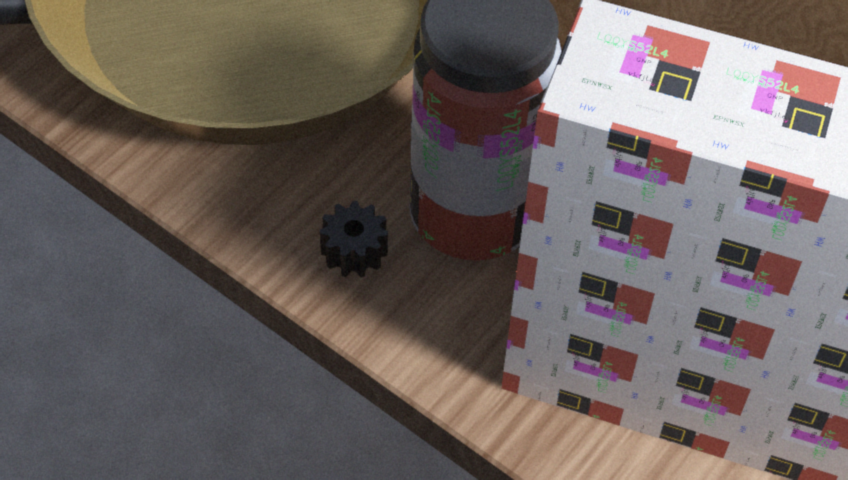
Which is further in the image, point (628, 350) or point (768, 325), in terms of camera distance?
point (628, 350)

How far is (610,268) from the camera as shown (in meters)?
0.647

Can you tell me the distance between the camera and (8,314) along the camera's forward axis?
72.62 inches

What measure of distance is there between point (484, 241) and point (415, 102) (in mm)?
89

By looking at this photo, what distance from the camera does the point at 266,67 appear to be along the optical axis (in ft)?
2.826

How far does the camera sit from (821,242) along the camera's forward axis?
588mm

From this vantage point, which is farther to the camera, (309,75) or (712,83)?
(309,75)

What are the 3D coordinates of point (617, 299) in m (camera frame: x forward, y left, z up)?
(0.664, -0.081, -0.025)

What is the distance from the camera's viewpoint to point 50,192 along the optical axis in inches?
76.49

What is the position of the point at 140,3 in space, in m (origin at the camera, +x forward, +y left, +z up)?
(0.885, 0.158, 0.132)

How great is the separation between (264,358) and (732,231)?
1.263 metres

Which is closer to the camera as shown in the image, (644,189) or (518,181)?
(644,189)

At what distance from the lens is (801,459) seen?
0.716m

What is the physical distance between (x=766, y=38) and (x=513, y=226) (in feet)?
0.506

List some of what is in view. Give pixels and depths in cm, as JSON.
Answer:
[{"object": "jar", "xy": [477, 120], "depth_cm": 70.0}]

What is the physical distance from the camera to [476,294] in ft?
2.585

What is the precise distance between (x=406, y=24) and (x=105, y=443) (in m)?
0.999

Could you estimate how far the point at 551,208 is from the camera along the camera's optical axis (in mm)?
628
